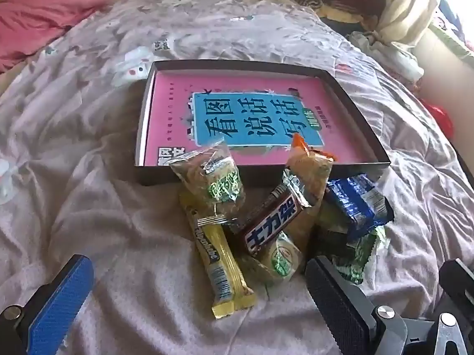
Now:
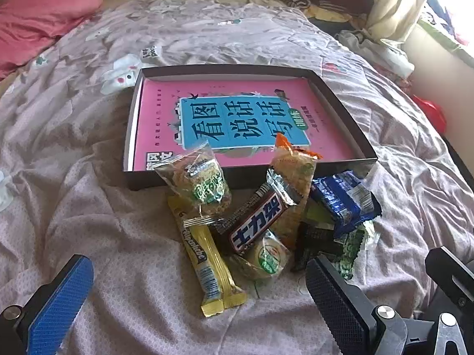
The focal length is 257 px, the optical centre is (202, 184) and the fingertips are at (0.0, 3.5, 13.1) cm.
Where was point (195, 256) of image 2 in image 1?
[207, 256]
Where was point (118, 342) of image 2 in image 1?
[124, 342]
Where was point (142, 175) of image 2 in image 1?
[153, 170]
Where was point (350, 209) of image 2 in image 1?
[364, 213]
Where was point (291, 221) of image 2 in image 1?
[305, 223]
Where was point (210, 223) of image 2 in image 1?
[224, 223]
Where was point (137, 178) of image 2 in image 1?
[149, 173]
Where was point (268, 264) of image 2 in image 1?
[281, 266]
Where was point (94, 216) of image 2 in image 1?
[103, 211]
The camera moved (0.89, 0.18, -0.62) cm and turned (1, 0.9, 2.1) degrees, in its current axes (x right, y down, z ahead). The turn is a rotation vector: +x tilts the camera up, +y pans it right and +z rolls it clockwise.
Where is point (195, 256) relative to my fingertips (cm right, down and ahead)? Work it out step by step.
Match in image 1: (207, 256)
Lens distortion: small
Corrected for the turn = (207, 256) rotated by (-1, -0.9, -2.1) degrees = (206, 261)
Disparity in x = 206 − 195 = 11 px
Pixels from centre = 206 − 202 = 4 px
Depth = (focal length × move right − pixels from centre × move ahead) ÷ disparity = (257 × 0.89 − 4 × (-0.62)) ÷ 11 = (228.73 − (-2.48)) ÷ 11 = 231.21 ÷ 11 = 21.0 cm
Right of the camera ≈ -0.6 cm
Down from the camera ≈ 6.1 cm
Offset = (right, down, depth) − fingertips = (-0.6, 6.1, 21.0) − (0.0, 3.5, 13.1) = (-0.6, 2.6, 7.9) cm
If I closed now, would that point be between the fingertips? no
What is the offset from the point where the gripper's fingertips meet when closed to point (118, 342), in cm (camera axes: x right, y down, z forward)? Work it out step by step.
Match in image 1: (124, 342)
Lens distortion: too large to triangulate
Depth by eye ≈ 17.0 cm
Right of the camera ≈ -6.8 cm
Down from the camera ≈ 12.7 cm
Offset = (right, down, depth) − fingertips = (-6.8, 12.7, 17.0) − (0.0, 3.5, 13.1) = (-6.8, 9.2, 3.9) cm
If I closed now, would that point be between the fingertips? no
